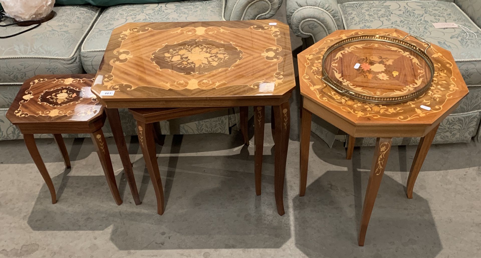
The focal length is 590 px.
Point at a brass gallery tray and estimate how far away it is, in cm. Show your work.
Position in the image: (379, 68)
Edges: (322, 66), (434, 70)
Span in pixels = √((434 - 322)² + (70 - 66)²) = 112 px
True span ≈ 32.5 cm
Distance = focal length × true span / span in pixels = 590 × 32.5 / 112 = 171.2 cm
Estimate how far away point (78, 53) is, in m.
2.147
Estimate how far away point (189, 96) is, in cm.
164.1
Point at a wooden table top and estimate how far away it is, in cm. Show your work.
Position in the image: (196, 63)
Edges: (97, 72), (291, 56)
Span in pixels = √((291 - 97)² + (72 - 56)²) = 195 px
True span ≈ 57.8 cm
Distance = focal length × true span / span in pixels = 590 × 57.8 / 195 = 174.9 cm
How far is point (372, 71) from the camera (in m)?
1.721
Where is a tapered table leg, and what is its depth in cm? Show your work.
Position in the image: (281, 151)
Edges: (279, 213), (282, 103)
Span in pixels = √((282 - 279)² + (213 - 103)²) = 110 px
True span ≈ 34.0 cm
Distance = focal length × true span / span in pixels = 590 × 34.0 / 110 = 182.4 cm
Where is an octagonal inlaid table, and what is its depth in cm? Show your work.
Position in the image: (372, 88)
Edges: (301, 115), (461, 77)
Span in pixels = √((461 - 301)² + (115 - 77)²) = 164 px
True span ≈ 46.4 cm
Distance = focal length × true span / span in pixels = 590 × 46.4 / 164 = 166.9 cm
